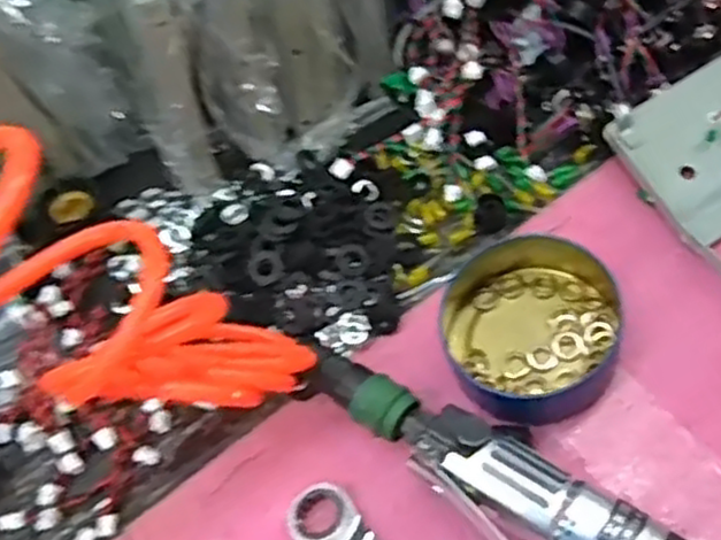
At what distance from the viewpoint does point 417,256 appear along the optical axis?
0.501 metres

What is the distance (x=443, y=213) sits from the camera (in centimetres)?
51.2

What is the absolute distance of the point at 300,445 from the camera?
1.494 feet

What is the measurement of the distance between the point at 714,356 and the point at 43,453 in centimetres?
36.6

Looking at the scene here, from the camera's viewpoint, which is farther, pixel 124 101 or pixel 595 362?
pixel 124 101

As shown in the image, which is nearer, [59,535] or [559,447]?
[559,447]

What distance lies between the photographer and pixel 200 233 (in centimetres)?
52.7

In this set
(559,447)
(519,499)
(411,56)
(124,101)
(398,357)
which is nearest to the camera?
(519,499)

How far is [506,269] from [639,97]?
0.164 metres

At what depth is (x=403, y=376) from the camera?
465 millimetres

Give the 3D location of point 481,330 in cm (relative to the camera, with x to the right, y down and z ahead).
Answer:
(7.0, 3.4, 46.1)

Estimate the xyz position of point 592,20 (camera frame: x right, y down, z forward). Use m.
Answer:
(0.155, -0.169, 0.519)

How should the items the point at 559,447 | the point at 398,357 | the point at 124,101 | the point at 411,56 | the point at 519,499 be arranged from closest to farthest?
1. the point at 519,499
2. the point at 559,447
3. the point at 398,357
4. the point at 411,56
5. the point at 124,101

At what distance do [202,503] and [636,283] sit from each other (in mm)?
261

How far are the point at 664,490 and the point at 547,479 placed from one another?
0.067m

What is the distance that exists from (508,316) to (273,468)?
14.9 cm

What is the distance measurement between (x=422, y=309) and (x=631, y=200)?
14.6 cm

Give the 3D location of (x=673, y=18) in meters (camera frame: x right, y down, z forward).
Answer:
(0.222, -0.181, 0.541)

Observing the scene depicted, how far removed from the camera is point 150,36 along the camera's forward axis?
44.7 centimetres

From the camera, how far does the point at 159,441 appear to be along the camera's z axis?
47.6cm

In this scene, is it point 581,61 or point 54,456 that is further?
point 581,61

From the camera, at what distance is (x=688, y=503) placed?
0.385 metres

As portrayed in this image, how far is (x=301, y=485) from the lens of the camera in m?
0.442
